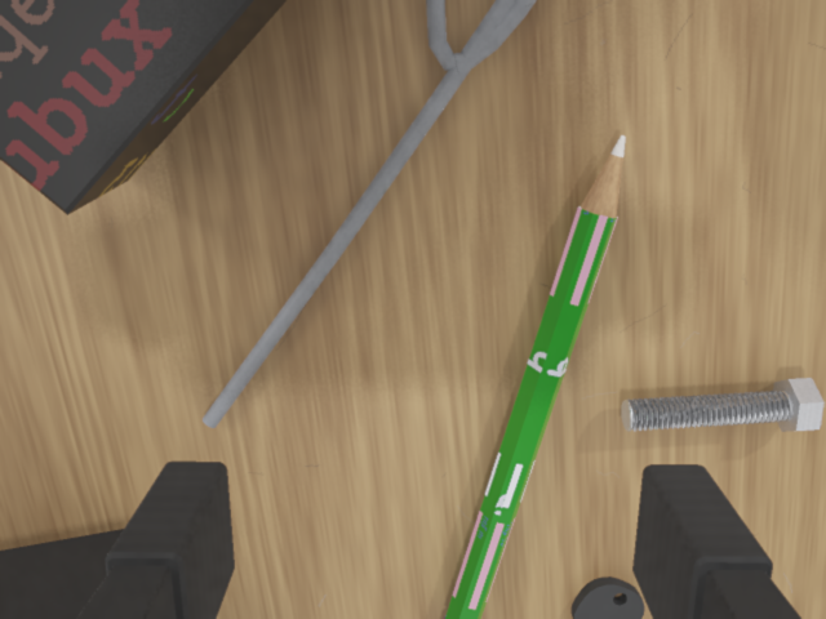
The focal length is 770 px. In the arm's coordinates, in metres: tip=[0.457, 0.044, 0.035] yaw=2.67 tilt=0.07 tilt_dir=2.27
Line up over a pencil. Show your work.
Pencil: at (540, 387)
Where the gripper would land: (409, 342)
Error right in the picture ≈ 0.030 m
Error up in the picture ≈ -0.008 m
Picture right, in the arm's axes = (cos(yaw), sin(yaw)) = (cos(2.67), sin(2.67)) = (-0.891, 0.454)
Picture up, in the arm's axes = (-sin(yaw), cos(yaw)) = (-0.454, -0.891)
Move = error right * picture right + error up * picture up = 0.030 * (-0.891, 0.454) + (-0.008) * (-0.454, -0.891) = (-0.023, 0.021) m
Target = tip + move = (0.457, 0.044) + (-0.023, 0.021) = (0.434, 0.065) m
Distance to move = sqrt((-0.023)^2 + 0.021^2) = 0.031 m
Lined up before moving (within 0.02 m)? 0.031 >= 0.02, so no
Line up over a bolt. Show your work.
Bolt: at (773, 405)
Where the gripper would land: (409, 342)
Error right in the picture ≈ 0.088 m
Error up in the picture ≈ -0.015 m
Picture right, in the arm's axes = (cos(yaw), sin(yaw)) = (cos(2.67), sin(2.67)) = (-0.891, 0.454)
Picture up, in the arm's axes = (-sin(yaw), cos(yaw)) = (-0.454, -0.891)
Move = error right * picture right + error up * picture up = 0.088 * (-0.891, 0.454) + (-0.015) * (-0.454, -0.891) = (-0.072, 0.053) m
Target = tip + move = (0.457, 0.044) + (-0.072, 0.053) = (0.385, 0.097) m
Distance to move = sqrt((-0.072)^2 + 0.053^2) = 0.089 m
Lined up before moving (within 0.02 m)? 0.089 >= 0.02, so no
